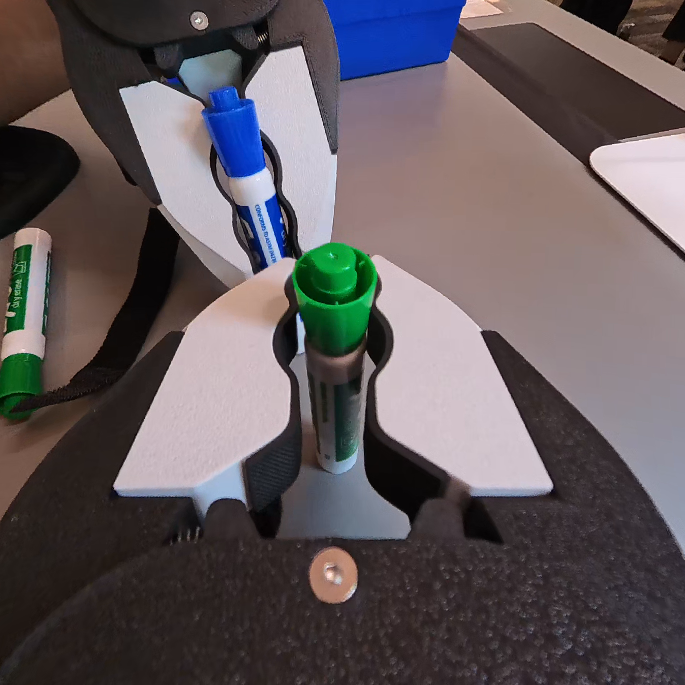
Query: Depth of the point at (290, 449) from the viewer, in inches? Roughly is fine.
Result: 3
Query: Depth of the point at (363, 387) from the viewer, in inches? Roughly is fine.
Result: 8
Query: Depth of the point at (17, 261) from the viewer, in inches? Roughly is fine.
Result: 9
